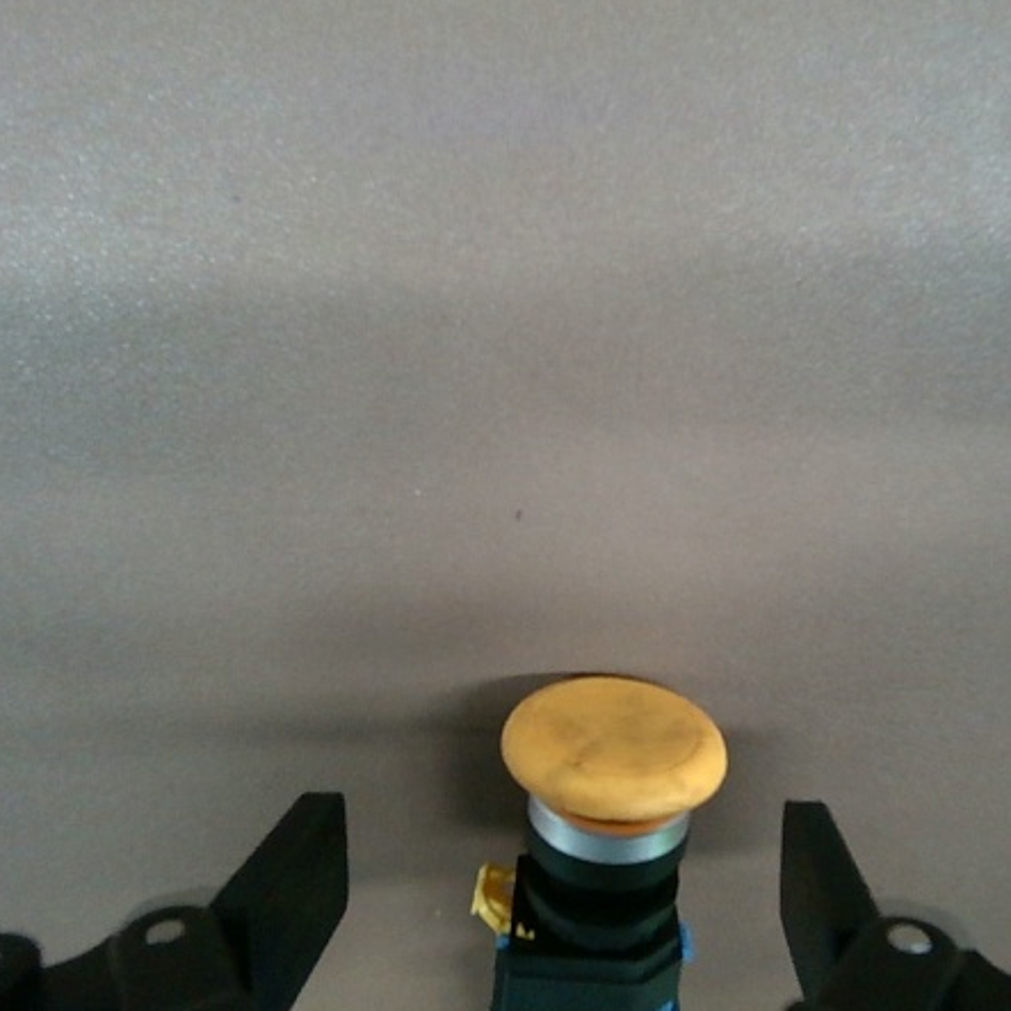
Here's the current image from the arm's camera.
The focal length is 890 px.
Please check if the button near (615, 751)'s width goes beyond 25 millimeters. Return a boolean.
true

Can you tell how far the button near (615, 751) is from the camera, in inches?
Around 5.8 inches.

